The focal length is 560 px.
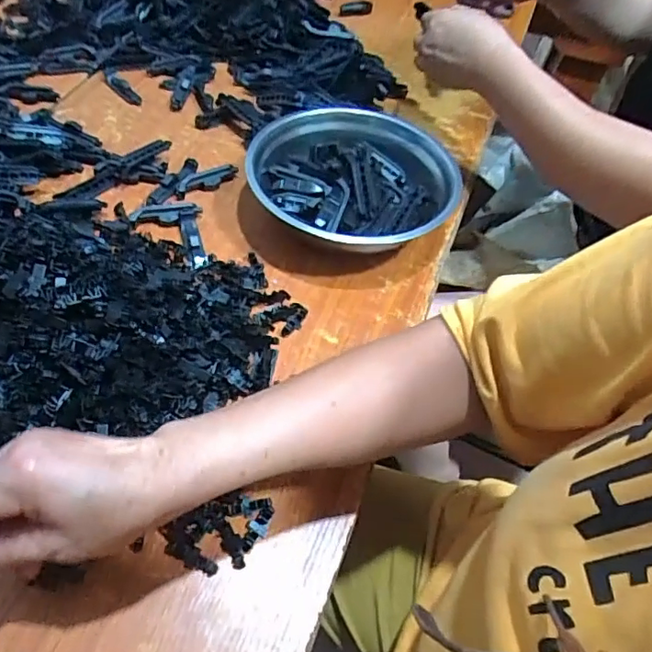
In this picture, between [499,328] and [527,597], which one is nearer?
[527,597]

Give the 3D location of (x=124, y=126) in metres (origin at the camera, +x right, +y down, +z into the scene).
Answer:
(-0.247, -0.244, 0.645)

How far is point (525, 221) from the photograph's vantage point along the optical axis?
29.57 inches

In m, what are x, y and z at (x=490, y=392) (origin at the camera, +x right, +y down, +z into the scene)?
(0.094, 0.039, 0.349)

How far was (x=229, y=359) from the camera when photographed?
0.44 m

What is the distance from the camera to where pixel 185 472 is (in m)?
0.30

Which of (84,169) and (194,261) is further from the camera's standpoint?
(84,169)

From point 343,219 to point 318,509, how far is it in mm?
269

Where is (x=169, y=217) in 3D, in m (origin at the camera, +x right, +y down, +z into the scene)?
(-0.161, -0.111, 0.547)

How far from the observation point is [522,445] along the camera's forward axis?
37.4cm

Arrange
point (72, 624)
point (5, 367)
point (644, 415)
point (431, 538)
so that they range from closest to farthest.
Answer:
1. point (644, 415)
2. point (72, 624)
3. point (5, 367)
4. point (431, 538)

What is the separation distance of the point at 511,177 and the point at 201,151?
1.572 feet

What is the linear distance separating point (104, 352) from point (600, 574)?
31.9 cm

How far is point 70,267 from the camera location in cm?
40.5

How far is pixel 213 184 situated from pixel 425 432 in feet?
1.21

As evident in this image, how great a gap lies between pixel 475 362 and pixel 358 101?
493 millimetres

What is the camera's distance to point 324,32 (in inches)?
30.25

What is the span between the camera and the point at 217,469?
0.30 meters

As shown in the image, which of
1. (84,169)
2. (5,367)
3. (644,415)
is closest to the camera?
(644,415)

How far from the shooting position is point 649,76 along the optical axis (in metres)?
0.65

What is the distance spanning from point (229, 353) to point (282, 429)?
0.14 m

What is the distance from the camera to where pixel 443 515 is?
1.589 ft

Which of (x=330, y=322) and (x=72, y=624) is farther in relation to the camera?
(x=330, y=322)
